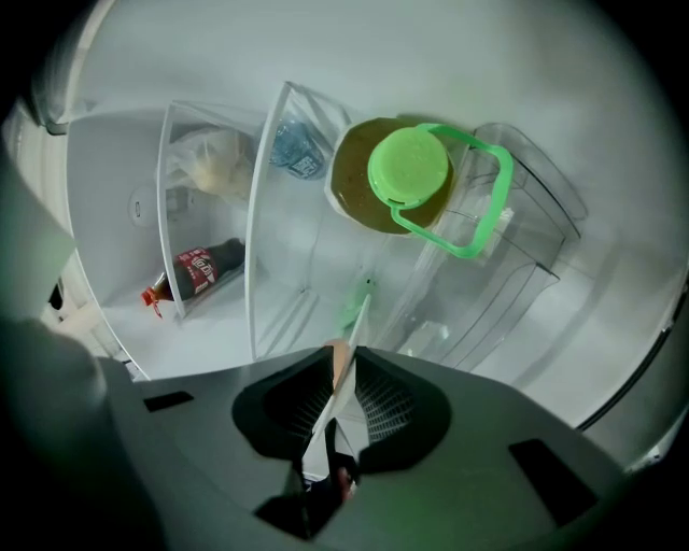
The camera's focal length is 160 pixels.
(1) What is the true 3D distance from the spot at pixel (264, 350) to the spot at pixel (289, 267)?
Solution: 26.6 centimeters.
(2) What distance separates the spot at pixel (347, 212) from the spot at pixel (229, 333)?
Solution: 35.6 centimeters.
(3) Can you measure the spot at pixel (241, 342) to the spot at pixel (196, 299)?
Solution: 16.4 centimeters.
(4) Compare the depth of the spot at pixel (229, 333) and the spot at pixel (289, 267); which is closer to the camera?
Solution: The spot at pixel (229, 333).
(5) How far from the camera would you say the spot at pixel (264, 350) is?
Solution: 29.4 centimeters.
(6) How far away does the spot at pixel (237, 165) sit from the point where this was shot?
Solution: 29.6 centimeters.
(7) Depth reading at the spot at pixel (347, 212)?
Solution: 12.4 centimeters.
